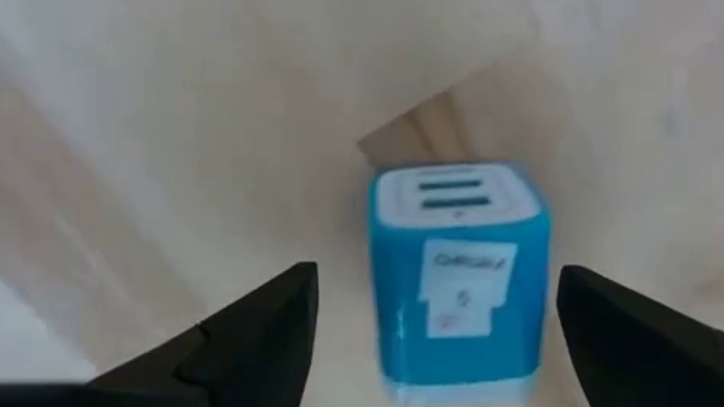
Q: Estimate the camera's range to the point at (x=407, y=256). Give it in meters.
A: ~0.084 meters.
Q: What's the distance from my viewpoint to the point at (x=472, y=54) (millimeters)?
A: ~96 millimeters.
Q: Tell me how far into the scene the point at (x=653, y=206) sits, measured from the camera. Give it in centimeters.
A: ~10.8 centimeters.
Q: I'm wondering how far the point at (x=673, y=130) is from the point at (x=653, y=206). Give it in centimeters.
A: ~1.8 centimeters.
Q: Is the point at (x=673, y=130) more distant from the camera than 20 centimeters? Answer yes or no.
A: No.
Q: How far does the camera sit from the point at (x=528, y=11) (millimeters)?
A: ~92 millimeters.
